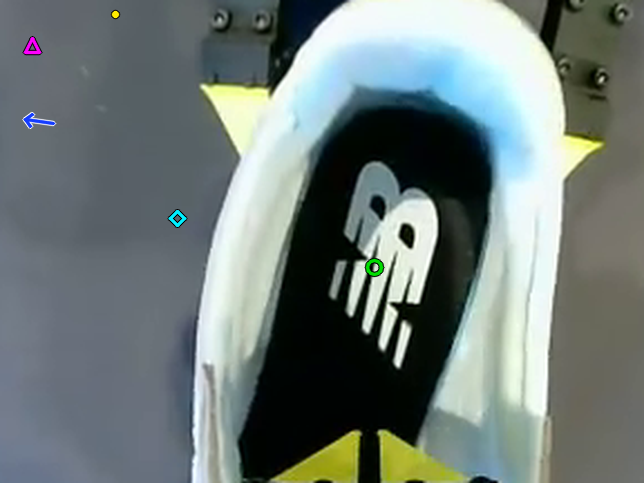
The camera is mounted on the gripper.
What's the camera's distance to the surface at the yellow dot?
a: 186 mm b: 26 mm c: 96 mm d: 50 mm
a: 186 mm
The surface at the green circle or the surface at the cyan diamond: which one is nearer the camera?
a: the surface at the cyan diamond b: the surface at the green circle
b: the surface at the green circle
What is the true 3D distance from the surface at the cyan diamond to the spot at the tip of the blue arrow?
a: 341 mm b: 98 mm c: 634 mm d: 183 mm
b: 98 mm
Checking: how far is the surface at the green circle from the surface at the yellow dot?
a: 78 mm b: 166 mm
b: 166 mm
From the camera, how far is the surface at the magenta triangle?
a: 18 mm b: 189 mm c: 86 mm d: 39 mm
b: 189 mm
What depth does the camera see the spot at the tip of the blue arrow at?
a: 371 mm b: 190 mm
b: 190 mm
